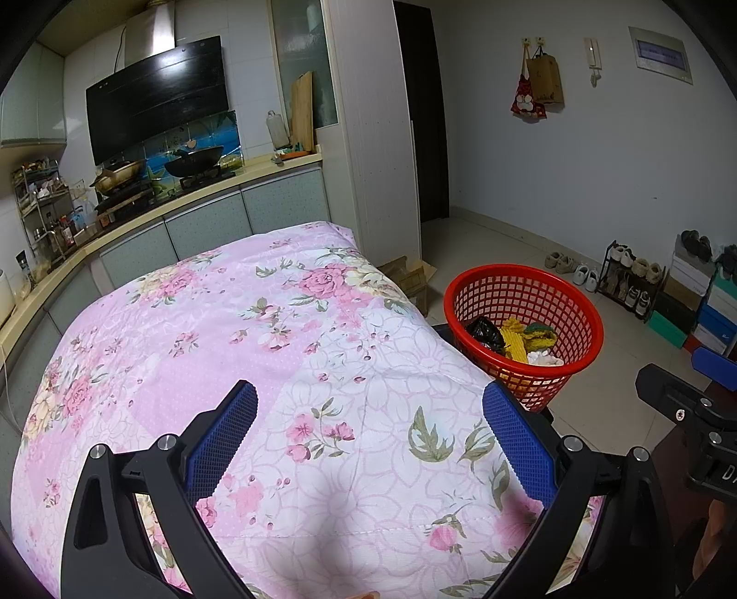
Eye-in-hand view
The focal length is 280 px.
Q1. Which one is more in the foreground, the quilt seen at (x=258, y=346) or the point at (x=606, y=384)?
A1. quilt seen at (x=258, y=346)

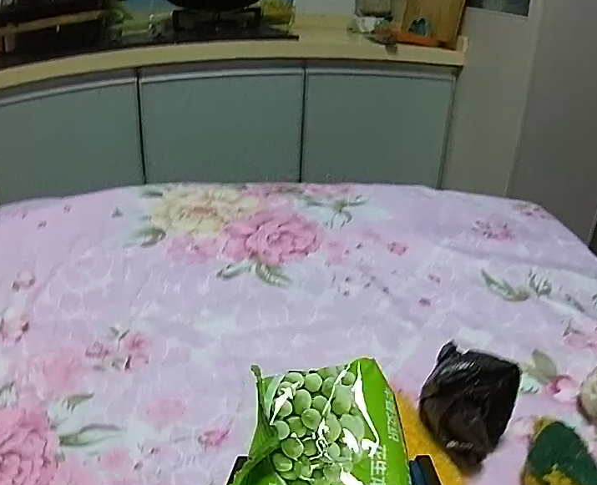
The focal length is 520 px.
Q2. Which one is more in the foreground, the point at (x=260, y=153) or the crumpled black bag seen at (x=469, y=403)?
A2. crumpled black bag seen at (x=469, y=403)

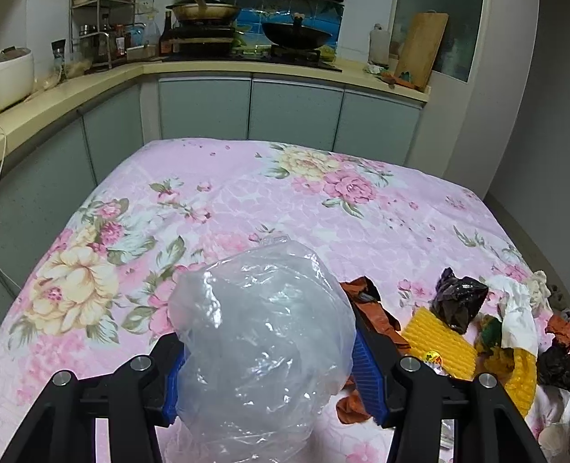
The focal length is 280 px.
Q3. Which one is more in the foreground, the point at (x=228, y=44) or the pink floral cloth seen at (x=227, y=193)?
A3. pink floral cloth seen at (x=227, y=193)

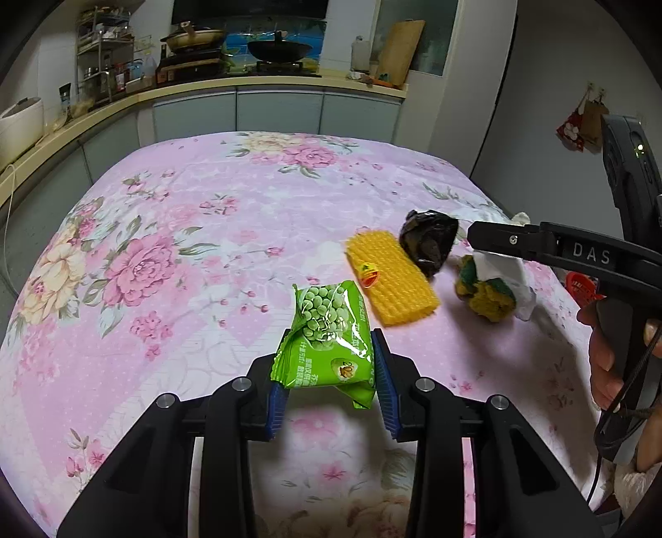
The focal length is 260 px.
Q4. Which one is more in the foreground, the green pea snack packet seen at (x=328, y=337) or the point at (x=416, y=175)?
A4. green pea snack packet seen at (x=328, y=337)

